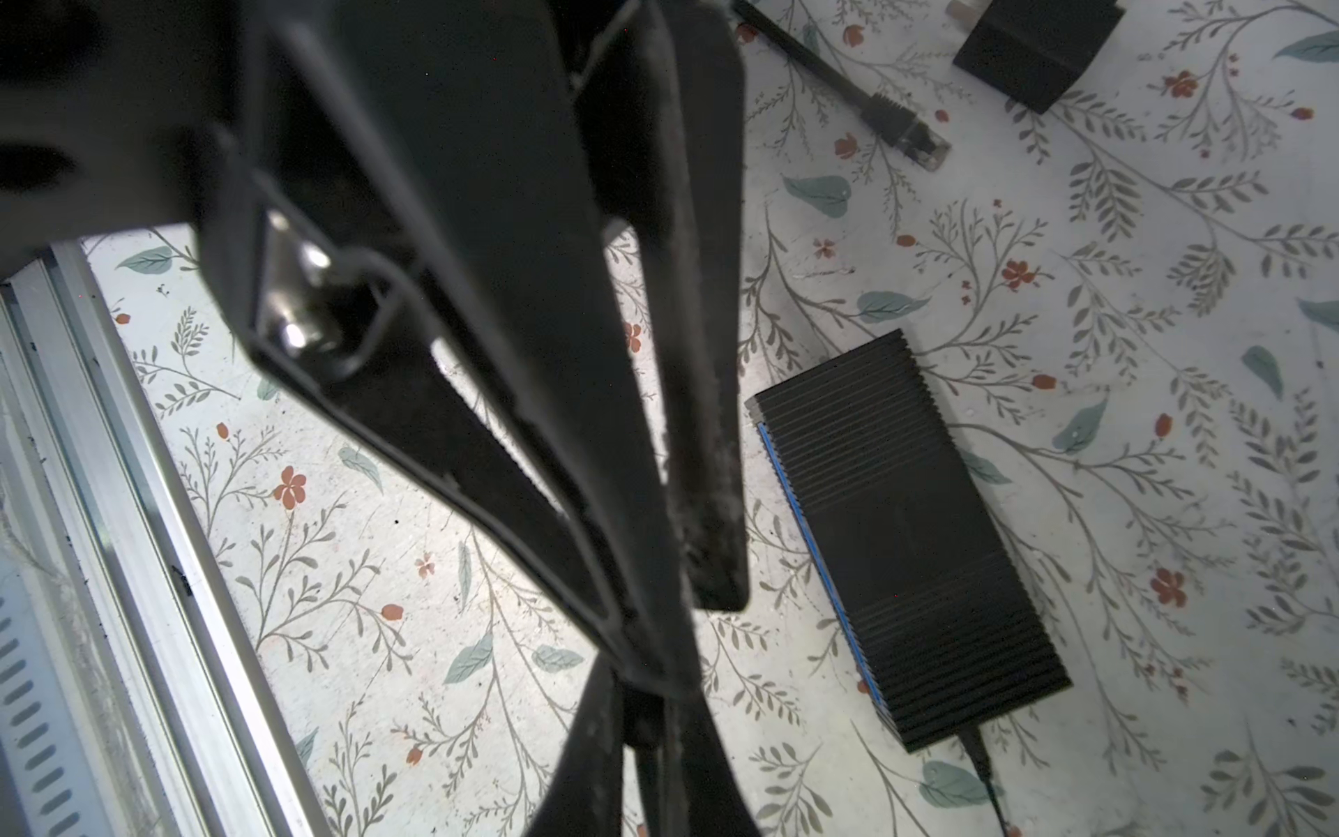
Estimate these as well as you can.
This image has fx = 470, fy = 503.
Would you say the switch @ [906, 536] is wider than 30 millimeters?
Yes

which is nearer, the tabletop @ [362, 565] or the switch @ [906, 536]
The switch, it seems.

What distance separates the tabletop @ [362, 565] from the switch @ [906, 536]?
Roughly 24.7 centimeters in a straight line.

